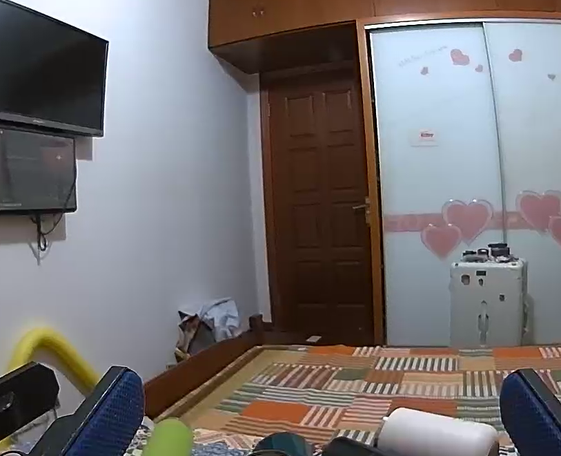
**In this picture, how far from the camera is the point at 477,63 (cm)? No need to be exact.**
208

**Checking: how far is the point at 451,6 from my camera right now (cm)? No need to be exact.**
208

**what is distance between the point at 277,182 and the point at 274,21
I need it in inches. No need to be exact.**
46

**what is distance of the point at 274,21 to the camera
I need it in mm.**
2465

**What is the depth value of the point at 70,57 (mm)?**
1430

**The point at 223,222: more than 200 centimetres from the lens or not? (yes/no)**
yes

